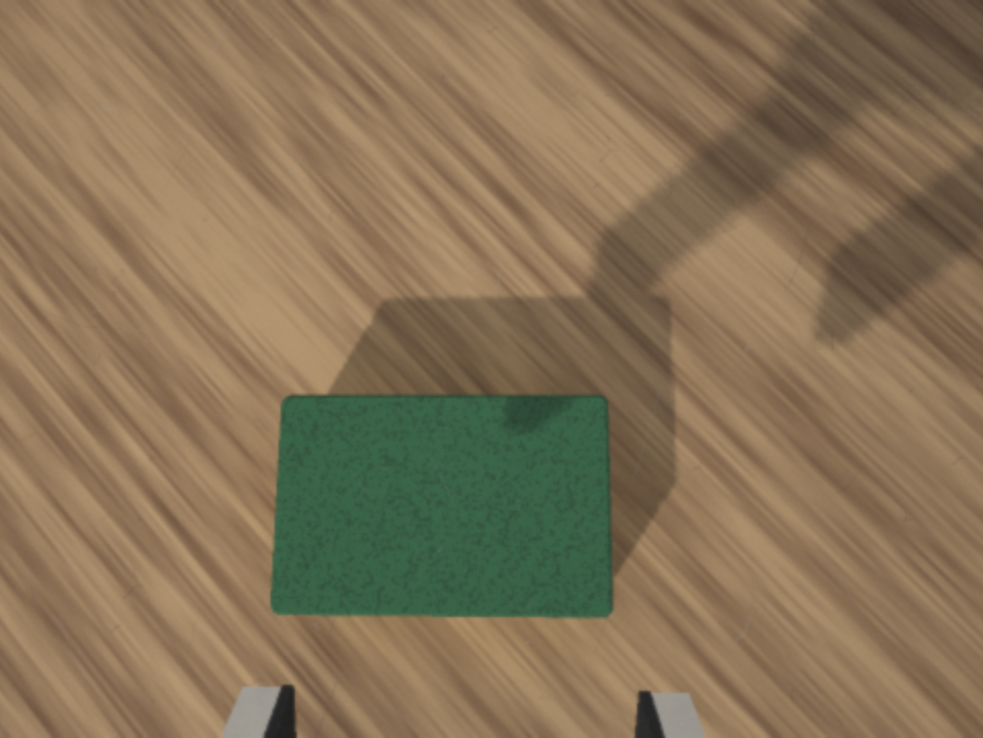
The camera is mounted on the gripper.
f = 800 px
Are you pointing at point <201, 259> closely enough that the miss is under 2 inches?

No.

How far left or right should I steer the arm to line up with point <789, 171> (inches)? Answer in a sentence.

The off-center distance of point <789, 171> from the gripper centerline is 4.0 inches right.

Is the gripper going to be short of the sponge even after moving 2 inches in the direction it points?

Yes.

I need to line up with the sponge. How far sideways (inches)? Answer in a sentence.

The left/right displacement of the sponge relative to the tool tip is 0.3 inches left.

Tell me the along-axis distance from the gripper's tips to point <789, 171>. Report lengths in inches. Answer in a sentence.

The gripper's remaining advance to be level with point <789, 171> is 5.7 inches.

